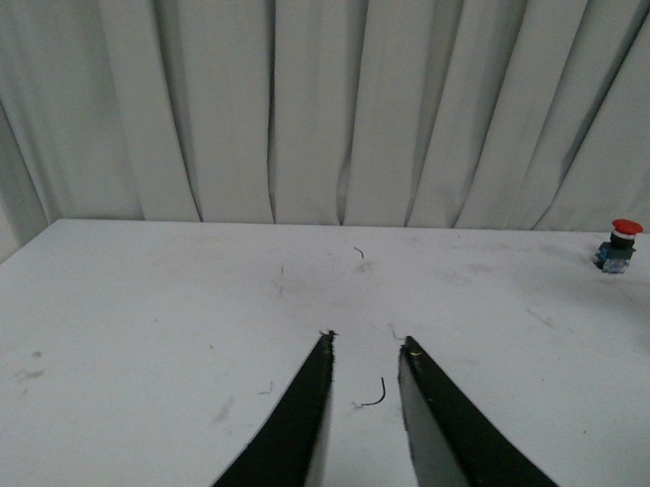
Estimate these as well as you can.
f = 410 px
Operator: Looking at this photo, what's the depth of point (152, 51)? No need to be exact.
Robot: 52 cm
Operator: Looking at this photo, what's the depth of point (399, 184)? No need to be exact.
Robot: 64 cm
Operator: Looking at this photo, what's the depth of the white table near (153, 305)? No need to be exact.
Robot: 51 cm
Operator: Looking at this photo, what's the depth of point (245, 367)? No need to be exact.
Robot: 42 cm
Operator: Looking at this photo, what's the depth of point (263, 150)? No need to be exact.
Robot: 61 cm
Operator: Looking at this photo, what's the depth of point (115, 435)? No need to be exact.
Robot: 35 cm
